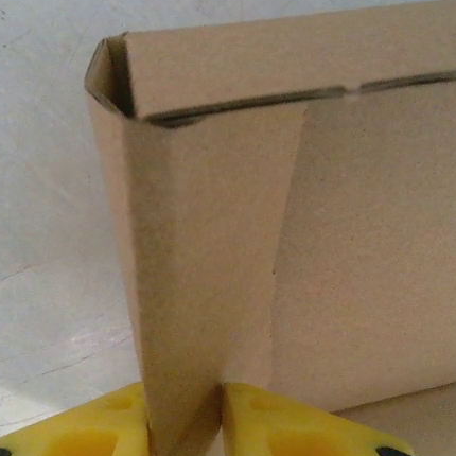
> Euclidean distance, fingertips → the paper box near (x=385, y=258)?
2.9 inches
